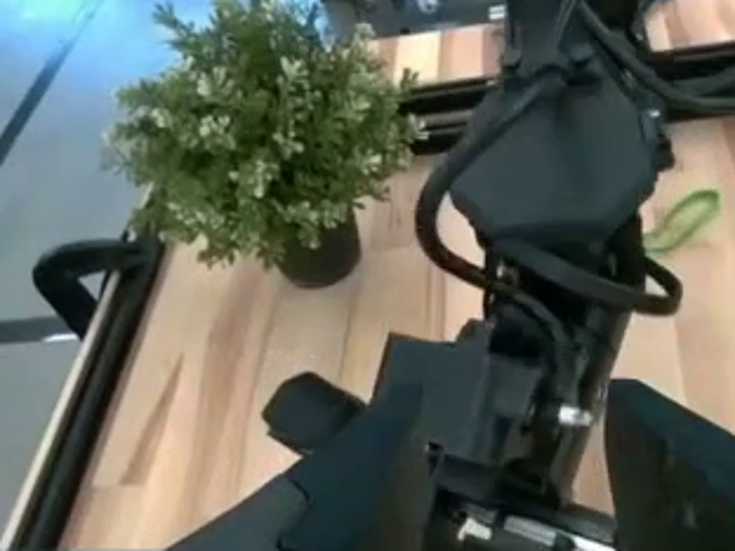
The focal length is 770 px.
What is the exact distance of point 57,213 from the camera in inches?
87.58

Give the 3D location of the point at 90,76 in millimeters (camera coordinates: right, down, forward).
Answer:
(-924, -671, 2694)

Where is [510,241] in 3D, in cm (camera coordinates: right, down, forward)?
(4.6, -1.1, 24.4)

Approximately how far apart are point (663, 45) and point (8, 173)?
221.7 centimetres

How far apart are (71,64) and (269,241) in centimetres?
261.1

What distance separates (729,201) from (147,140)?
15.85 inches

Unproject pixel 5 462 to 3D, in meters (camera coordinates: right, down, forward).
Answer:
(-0.751, 0.394, 1.680)

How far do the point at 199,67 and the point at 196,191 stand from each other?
0.235 feet

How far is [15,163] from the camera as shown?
8.048 ft

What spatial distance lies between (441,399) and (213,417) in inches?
13.38

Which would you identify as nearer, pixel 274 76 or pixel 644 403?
pixel 644 403

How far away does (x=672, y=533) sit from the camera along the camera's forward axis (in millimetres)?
78

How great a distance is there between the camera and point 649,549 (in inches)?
3.36

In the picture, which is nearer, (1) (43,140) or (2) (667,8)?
(2) (667,8)

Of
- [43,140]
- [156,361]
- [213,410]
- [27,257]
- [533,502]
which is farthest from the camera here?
[43,140]

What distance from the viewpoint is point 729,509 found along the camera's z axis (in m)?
0.066

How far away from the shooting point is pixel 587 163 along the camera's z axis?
9.28 inches

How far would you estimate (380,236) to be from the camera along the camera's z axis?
61.7 centimetres

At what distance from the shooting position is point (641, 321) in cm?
49.3

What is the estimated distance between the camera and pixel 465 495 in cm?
27.1

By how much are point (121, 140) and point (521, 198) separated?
0.310 m

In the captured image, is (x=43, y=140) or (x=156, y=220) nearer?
(x=156, y=220)

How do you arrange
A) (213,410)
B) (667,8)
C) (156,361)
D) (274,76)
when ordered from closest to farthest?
1. (274,76)
2. (213,410)
3. (156,361)
4. (667,8)
